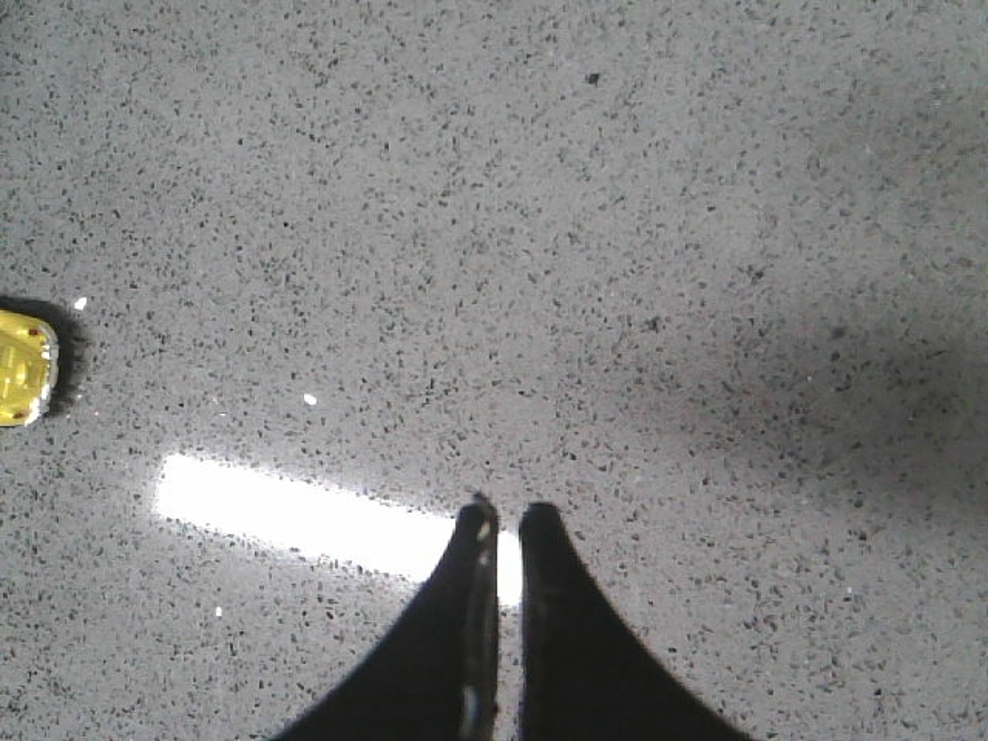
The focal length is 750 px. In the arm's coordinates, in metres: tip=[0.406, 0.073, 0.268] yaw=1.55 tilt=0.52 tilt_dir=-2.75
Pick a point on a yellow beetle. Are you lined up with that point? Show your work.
Yellow beetle: pixel (28, 343)
Where the gripper would land: (597, 490)
Offset right in the picture ≈ -0.209 m
Offset up in the picture ≈ 0.061 m
Picture right, in the arm's axes = (cos(yaw), sin(yaw)) = (cos(1.55), sin(1.55)) = (0.021, 1.000)
Picture up, in the arm's axes = (-sin(yaw), cos(yaw)) = (-1.000, 0.021)
Move = offset right * picture right + offset up * picture up = -0.209 * (0.021, 1.000) + 0.061 * (-1.000, 0.021) = (-0.065, -0.208) m
Goal = tip + move = (0.406, 0.073) + (-0.065, -0.208) = (0.341, -0.135) m
Length of the move = sqrt((-0.065)^2 + (-0.208)^2) = 0.218 m
Lined up (within 0.02 m)? 0.218 >= 0.02, so no
